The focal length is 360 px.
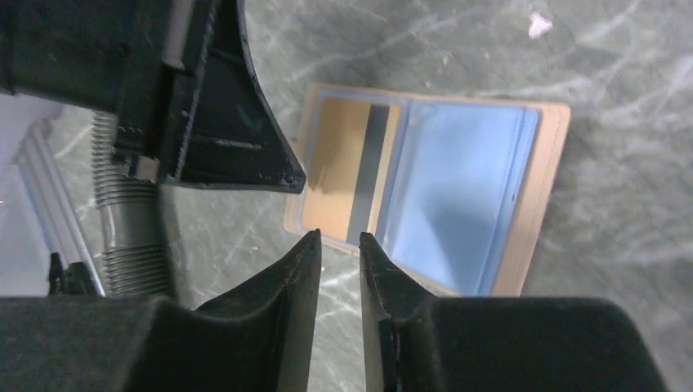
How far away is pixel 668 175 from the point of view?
15.7 centimetres

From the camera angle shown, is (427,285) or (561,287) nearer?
(561,287)

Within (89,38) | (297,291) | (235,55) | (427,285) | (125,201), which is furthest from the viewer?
(125,201)

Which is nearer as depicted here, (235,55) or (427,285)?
(235,55)

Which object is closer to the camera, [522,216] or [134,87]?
[134,87]

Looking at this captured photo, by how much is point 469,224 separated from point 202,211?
0.719 feet

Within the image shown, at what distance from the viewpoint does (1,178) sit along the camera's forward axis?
48.5 centimetres

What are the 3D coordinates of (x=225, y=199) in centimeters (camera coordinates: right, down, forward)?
(-10.4, 0.4, 28.7)

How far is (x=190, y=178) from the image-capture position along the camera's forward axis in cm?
16.8

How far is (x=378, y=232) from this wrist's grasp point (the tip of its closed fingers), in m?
0.070

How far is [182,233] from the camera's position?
0.313 m

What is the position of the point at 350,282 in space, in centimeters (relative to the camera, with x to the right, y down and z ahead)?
(-0.1, 5.8, 23.3)

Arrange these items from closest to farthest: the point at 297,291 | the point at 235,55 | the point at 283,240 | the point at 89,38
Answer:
the point at 297,291 → the point at 89,38 → the point at 235,55 → the point at 283,240

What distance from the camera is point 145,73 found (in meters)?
0.131

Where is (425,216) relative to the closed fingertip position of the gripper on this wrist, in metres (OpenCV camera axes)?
(0.048, -0.006, 0.056)

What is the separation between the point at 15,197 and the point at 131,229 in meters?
0.317

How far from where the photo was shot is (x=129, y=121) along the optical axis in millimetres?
133

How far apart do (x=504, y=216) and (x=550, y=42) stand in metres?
0.091

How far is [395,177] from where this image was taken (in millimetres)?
214

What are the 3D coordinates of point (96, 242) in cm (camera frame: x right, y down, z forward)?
(-28.1, 5.3, 38.4)

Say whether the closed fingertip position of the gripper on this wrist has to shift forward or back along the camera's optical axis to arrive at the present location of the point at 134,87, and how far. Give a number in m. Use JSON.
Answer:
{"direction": "back", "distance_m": 0.019}

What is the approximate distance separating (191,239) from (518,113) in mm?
271

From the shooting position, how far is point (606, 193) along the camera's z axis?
0.167 metres

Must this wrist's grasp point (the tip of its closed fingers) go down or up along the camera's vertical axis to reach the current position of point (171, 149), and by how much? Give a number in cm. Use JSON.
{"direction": "up", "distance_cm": 3.8}

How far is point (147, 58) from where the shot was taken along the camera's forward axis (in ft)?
0.425

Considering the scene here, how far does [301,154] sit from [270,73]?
71 mm

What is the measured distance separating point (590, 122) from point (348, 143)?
129 millimetres
